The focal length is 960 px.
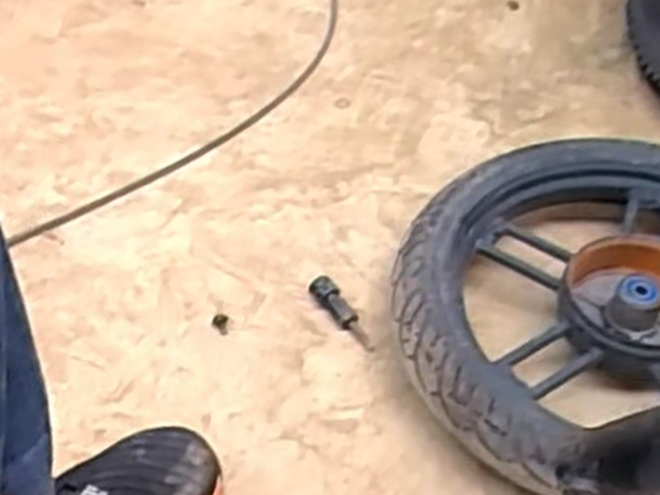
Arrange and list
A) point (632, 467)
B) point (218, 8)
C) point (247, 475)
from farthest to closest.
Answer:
point (218, 8)
point (247, 475)
point (632, 467)

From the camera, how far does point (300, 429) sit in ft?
2.447

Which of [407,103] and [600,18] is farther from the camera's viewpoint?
[600,18]

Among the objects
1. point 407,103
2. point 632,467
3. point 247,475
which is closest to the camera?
point 632,467

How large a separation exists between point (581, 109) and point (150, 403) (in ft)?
1.846

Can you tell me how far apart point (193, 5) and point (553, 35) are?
43.6 cm

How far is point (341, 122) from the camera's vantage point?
1023 mm

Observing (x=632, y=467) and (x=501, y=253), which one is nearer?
(x=632, y=467)

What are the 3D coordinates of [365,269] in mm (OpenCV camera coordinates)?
(32, 20, 867)

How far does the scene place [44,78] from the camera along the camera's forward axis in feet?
3.519

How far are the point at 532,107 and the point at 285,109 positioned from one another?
0.262 meters

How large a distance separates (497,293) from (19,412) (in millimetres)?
476

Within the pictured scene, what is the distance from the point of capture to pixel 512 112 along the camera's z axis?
103.1 cm

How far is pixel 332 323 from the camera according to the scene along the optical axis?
818 millimetres

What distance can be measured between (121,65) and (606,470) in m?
0.842

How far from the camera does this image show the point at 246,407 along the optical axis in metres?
0.756

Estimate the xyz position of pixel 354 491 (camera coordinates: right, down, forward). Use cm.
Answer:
(1.9, 18.2, 70.7)

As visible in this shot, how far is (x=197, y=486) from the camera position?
0.655m

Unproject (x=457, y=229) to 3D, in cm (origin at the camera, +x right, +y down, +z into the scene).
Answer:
(10.8, -1.5, 81.2)

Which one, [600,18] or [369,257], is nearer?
[369,257]

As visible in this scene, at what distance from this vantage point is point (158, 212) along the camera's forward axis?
3.047ft

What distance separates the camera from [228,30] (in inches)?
44.27

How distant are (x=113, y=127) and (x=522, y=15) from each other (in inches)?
20.26
